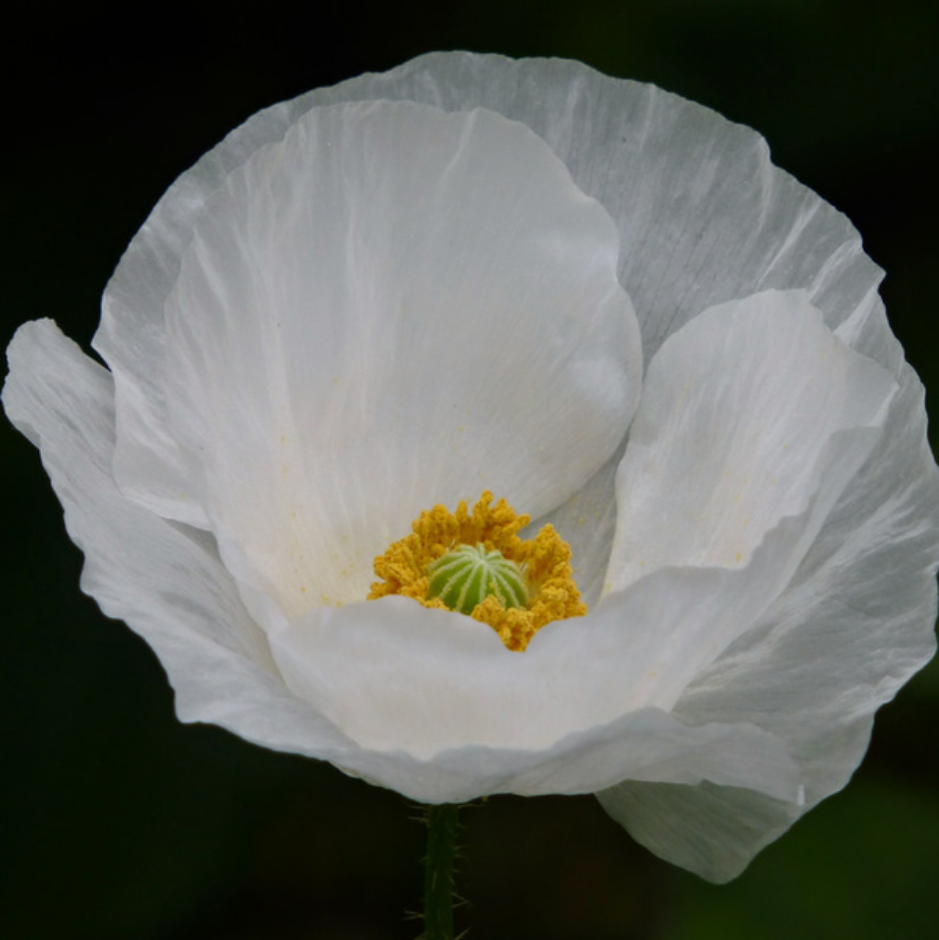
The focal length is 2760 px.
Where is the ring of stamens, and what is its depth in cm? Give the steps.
Pixel: (488, 538)
Opposite edges: (389, 545), (579, 591)
Apparent size = sqrt((579 - 389)^2 + (591 - 545)^2) = 195 px
Actual size ≈ 1.8 cm
Distance from the camera = focal length * actual size / apparent size = 2760 * 1.8 / 195 = 25.5 cm
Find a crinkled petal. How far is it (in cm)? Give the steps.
Pixel: (610, 154)
Opposite edges: (108, 298), (811, 191)
Apparent size = sqrt((811 - 108)^2 + (298 - 191)^2) = 711 px
Actual size ≈ 6.7 cm
Distance from the camera = focal length * actual size / apparent size = 2760 * 6.7 / 711 = 26.0 cm
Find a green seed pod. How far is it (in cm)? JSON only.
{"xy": [477, 578], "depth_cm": 25.3}
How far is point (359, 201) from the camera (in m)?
0.25
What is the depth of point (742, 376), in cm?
24.8
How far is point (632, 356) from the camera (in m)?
0.26
